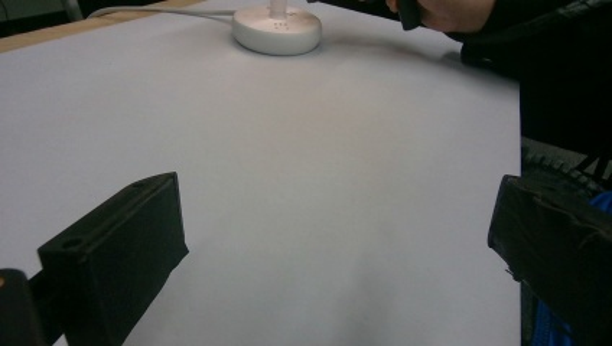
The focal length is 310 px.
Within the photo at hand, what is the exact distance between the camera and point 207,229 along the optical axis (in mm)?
190

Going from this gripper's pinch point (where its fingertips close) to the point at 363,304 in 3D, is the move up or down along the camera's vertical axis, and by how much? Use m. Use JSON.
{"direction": "down", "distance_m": 0.062}

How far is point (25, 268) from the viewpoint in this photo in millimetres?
161

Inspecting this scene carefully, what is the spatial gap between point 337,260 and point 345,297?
0.075 ft

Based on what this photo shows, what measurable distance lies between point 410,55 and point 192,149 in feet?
1.099

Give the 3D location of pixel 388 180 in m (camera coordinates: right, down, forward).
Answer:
(0.063, 0.006, 0.240)

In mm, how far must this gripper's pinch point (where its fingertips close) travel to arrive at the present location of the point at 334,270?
81

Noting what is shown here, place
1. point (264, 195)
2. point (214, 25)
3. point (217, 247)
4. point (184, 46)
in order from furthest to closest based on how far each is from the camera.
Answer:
point (214, 25) > point (184, 46) > point (264, 195) > point (217, 247)

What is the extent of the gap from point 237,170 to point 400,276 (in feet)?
0.432

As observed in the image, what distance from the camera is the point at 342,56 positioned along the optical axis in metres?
0.408

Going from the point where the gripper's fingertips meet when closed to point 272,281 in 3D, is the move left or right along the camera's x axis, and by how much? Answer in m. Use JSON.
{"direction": "left", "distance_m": 0.028}

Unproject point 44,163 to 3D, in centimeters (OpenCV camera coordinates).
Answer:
(-18.2, -0.7, 21.6)

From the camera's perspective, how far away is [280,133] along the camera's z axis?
0.271 m

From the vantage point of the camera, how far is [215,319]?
152 mm

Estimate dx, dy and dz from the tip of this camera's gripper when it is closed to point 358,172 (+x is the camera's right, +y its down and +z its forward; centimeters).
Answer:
(3.1, -0.8, 12.9)

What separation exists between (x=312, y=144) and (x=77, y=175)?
0.171m

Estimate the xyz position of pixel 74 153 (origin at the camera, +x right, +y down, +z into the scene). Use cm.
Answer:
(-17.0, -1.4, 22.7)

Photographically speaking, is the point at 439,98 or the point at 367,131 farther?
the point at 439,98

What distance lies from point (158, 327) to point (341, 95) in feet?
0.863

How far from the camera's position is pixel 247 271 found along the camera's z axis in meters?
0.172

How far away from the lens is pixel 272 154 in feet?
0.813

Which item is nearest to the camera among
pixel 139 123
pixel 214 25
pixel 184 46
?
pixel 139 123

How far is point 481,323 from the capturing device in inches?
6.43

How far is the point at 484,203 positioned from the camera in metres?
0.231

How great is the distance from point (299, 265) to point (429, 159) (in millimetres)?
152

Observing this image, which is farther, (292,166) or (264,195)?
(292,166)
